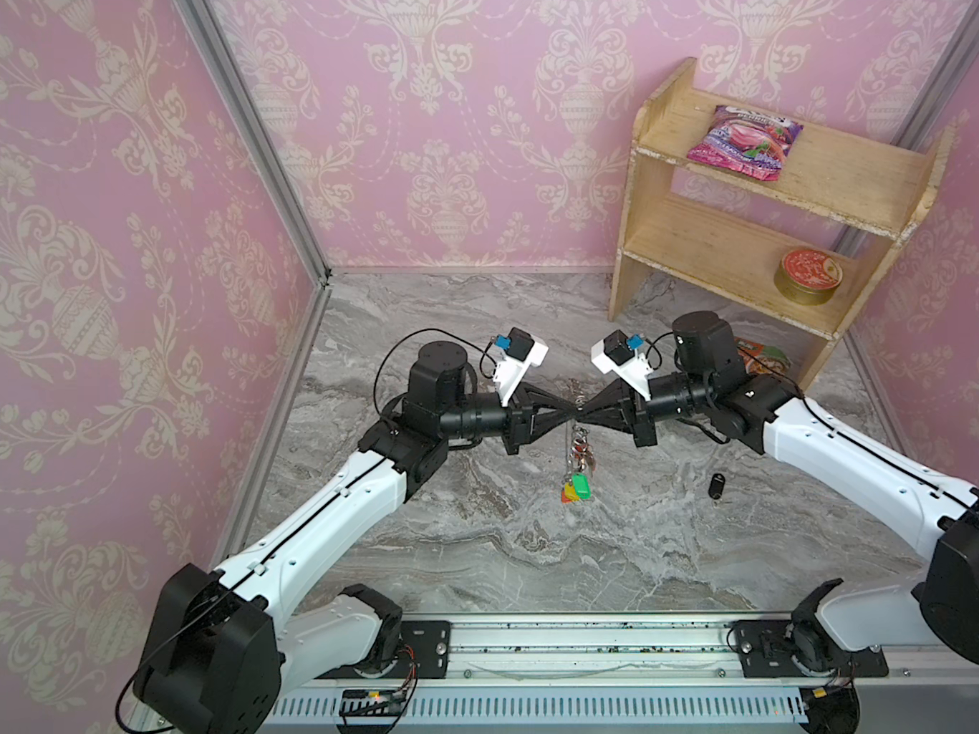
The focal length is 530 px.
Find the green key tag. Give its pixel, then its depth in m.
(581, 488), 0.729 m
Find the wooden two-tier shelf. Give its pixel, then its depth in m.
(886, 182), 0.750 m
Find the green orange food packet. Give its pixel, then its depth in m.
(763, 359), 1.054 m
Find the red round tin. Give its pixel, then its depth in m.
(803, 276), 0.876 m
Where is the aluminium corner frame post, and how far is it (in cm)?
(222, 48), 86.6 cm
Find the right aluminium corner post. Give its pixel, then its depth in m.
(927, 112), 0.934 m
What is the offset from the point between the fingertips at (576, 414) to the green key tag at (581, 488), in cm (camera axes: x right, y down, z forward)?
0.8, 10.2, 0.4
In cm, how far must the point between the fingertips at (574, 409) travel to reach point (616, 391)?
7.0
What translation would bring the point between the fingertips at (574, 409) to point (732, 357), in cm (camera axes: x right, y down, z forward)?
18.4, -7.7, -9.0
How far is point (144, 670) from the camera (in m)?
0.415
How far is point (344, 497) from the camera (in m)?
0.511
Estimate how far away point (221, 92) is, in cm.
90.6
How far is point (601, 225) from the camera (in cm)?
117.2
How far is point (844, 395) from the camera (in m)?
1.020
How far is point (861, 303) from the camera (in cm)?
77.5
